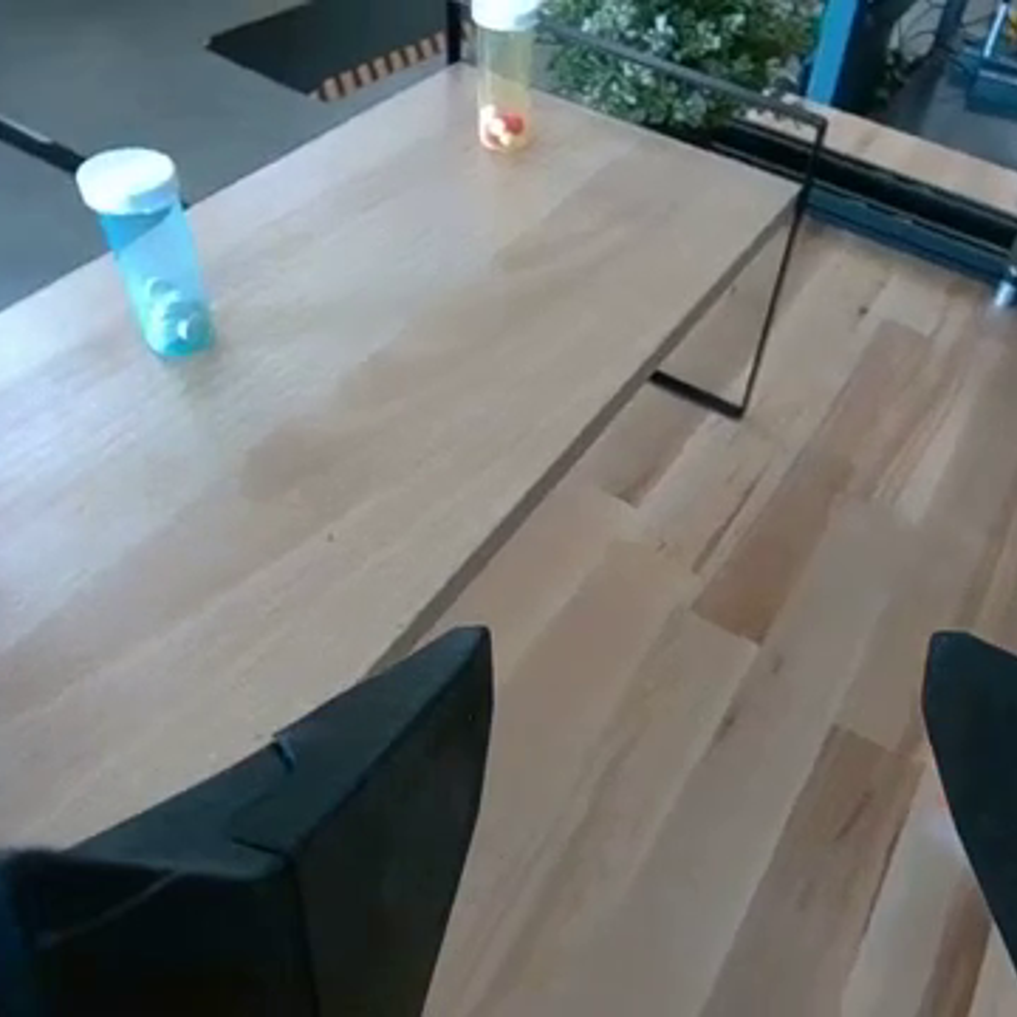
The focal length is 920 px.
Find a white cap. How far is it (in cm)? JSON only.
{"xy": [125, 179], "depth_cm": 26.8}
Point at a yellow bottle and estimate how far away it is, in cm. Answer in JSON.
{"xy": [504, 57], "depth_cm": 39.3}
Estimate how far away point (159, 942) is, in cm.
4.3
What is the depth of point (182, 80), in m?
2.516
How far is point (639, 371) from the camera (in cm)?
32.9
